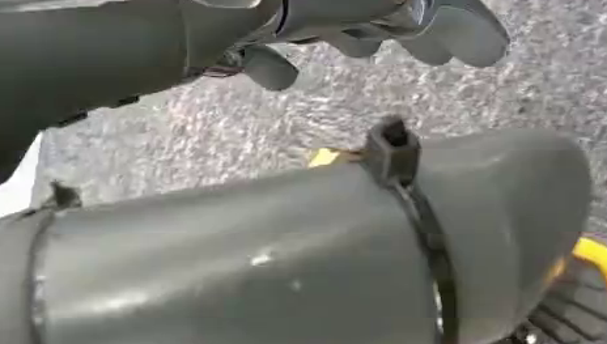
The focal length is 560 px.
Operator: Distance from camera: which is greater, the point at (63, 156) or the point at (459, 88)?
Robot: The point at (63, 156).
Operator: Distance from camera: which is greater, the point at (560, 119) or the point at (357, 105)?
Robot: The point at (357, 105).
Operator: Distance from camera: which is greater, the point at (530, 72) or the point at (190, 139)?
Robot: The point at (190, 139).
